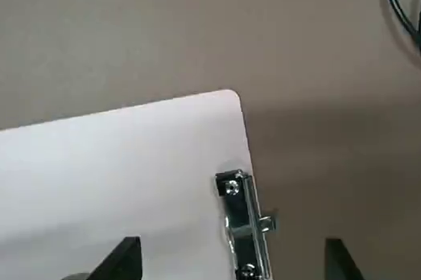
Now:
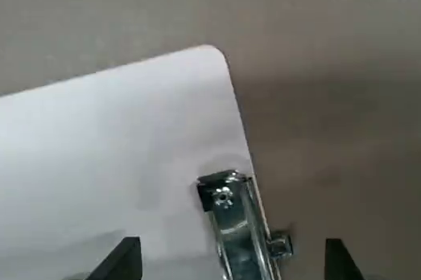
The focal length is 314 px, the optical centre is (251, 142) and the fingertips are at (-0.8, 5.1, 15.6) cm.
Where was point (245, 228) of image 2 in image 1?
[245, 209]
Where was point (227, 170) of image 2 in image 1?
[236, 170]
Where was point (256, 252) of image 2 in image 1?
[251, 226]
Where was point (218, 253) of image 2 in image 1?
[226, 224]
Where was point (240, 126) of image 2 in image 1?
[245, 142]
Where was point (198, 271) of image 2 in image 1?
[208, 237]
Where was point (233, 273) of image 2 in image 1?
[234, 239]
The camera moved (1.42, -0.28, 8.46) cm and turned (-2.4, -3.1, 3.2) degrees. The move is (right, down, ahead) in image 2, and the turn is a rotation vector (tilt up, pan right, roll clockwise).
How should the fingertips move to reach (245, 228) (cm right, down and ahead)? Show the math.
Same point in image 1: (245, 209)
Lens distortion: small
With the camera's turn undone = (245, 209) rotated by (2.4, 3.1, -3.2) degrees = (265, 195)
Parallax in y = 195 - 228 = -33 px
Pixels from centre = 195 - 142 = 53 px
Depth = (focal length × move down - pixels from centre × move ahead) / parallax = (314 × (-0.28) - 53 × 8.46) / (-33) = (-87.92 - 448.38) / (-33) = -536.3 / (-33) = 16.3 cm
Right of the camera = (x - centre x) × depth / focal length = (245 - 251) × 16.3 / 314 = -0.3 cm
Down from the camera = (y - centre y) × depth / focal length = (228 - 142) × 16.3 / 314 = 4.5 cm
Offset = (right, down, depth) - fingertips = (-0.3, 4.5, 16.3) - (-0.8, 5.1, 15.6) = (0.5, -0.6, 0.7) cm
Between the fingers? maybe
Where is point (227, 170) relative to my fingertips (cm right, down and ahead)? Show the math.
Same point in image 1: (236, 170)
Lens distortion: small
With the camera's turn undone = (236, 170) rotated by (2.4, 3.1, -3.2) degrees = (254, 157)
Parallax in x = 254 - 227 = 27 px
Pixels from centre = 254 - 251 = 3 px
Depth = (focal length × move right - pixels from centre × move ahead) / parallax = (314 × 1.42 - 3 × 8.46) / 27 = (445.88 - 25.38) / 27 = 420.5 / 27 = 15.6 cm
Right of the camera = (x - centre x) × depth / focal length = (227 - 251) × 15.6 / 314 = -1.2 cm
Down from the camera = (y - centre y) × depth / focal length = (170 - 142) × 15.6 / 314 = 1.4 cm
Offset = (right, down, depth) - fingertips = (-1.2, 1.4, 15.6) - (-0.8, 5.1, 15.6) = (-0.4, -3.7, 0.0) cm
Between the fingers? no
